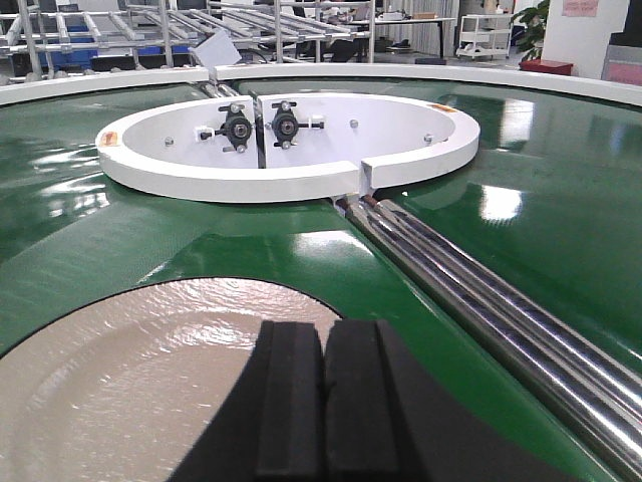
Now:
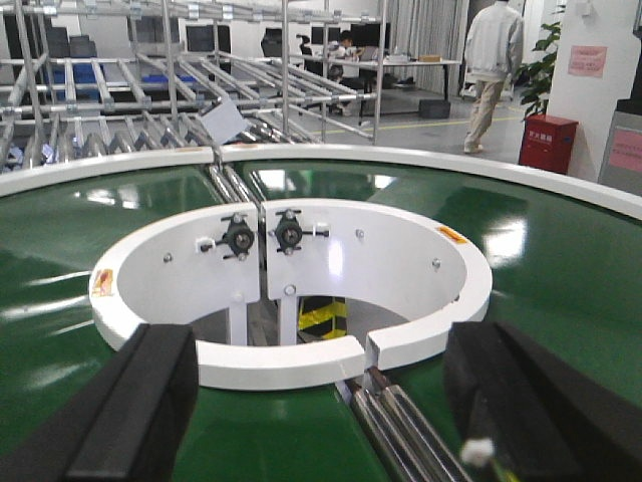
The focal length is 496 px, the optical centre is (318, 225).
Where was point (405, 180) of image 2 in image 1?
[399, 88]
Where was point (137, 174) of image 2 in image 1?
[135, 90]
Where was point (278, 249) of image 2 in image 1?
[275, 143]
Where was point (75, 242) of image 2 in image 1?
[79, 130]
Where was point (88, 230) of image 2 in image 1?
[91, 123]
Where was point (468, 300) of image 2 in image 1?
[456, 141]
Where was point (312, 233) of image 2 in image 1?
[308, 125]
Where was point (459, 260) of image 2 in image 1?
[449, 122]
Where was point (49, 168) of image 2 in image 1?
[48, 82]
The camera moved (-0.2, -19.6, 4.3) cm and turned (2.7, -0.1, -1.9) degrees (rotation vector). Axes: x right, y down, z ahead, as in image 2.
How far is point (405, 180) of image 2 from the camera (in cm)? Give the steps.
Match in image 1: (399, 88)
Lens distortion: small
With the camera's turn undone = (399, 88) rotated by (-2.7, 0.1, 1.9) degrees = (403, 116)
Shift in y = 116 − 180 = -64 px
Pixels from centre = 116 − 225 = -109 px
Depth = (focal length × move down − pixels from centre × move ahead) / shift = (496 × (-19.6) − (-109) × 4.3) / (-64) = (-9721.6 − (-468.7)) / (-64) = -9252.9 / (-64) = 144.6 cm
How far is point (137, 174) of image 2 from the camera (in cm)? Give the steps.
Match in image 1: (135, 90)
Lens distortion: small
With the camera's turn undone = (135, 90) rotated by (-2.7, 0.1, 1.9) degrees = (142, 109)
Shift in y = 109 − 174 = -65 px
Pixels from centre = 109 − 225 = -116 px
Depth = (focal length × move down − pixels from centre × move ahead) / shift = (496 × (-19.6) − (-116) × 4.3) / (-65) = (-9721.6 − (-498.8)) / (-65) = -9222.8 / (-65) = 141.9 cm
